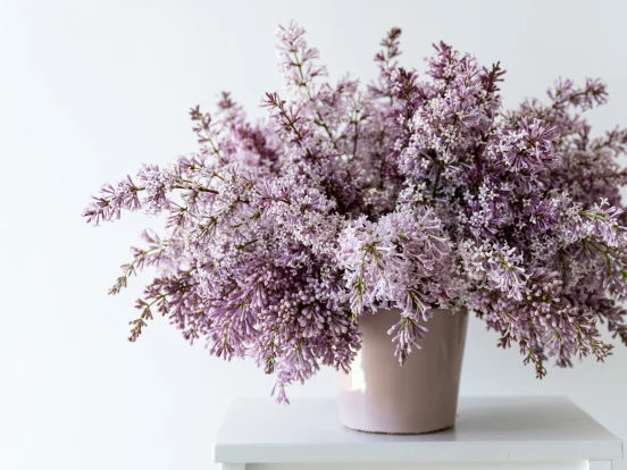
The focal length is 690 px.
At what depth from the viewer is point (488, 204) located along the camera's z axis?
2.22ft

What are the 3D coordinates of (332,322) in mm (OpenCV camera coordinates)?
(18, 83, 659)

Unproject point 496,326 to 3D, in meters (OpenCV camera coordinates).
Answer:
(0.19, 0.09, 0.70)

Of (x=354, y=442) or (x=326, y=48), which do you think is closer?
(x=354, y=442)

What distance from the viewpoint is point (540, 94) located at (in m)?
1.12

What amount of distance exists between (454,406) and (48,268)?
0.68 meters

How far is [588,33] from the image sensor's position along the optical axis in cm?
114

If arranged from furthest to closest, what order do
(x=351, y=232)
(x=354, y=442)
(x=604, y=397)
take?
1. (x=604, y=397)
2. (x=354, y=442)
3. (x=351, y=232)

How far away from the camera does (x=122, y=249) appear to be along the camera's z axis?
43.8 inches

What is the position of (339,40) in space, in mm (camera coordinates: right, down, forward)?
(42, -322, 1141)

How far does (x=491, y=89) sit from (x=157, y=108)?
628 millimetres

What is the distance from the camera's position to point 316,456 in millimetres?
706

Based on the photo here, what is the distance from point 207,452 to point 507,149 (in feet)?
2.30

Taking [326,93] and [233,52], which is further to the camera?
[233,52]

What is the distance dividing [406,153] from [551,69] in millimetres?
556

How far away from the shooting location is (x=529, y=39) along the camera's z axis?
3.74 ft

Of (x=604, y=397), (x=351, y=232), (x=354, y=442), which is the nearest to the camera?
(x=351, y=232)

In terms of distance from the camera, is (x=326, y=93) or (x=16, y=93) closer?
(x=326, y=93)

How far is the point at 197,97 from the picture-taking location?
1.14 m

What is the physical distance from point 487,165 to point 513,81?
1.64ft

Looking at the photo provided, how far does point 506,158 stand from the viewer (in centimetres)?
66

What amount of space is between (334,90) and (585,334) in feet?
1.22

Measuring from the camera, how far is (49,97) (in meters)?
1.14
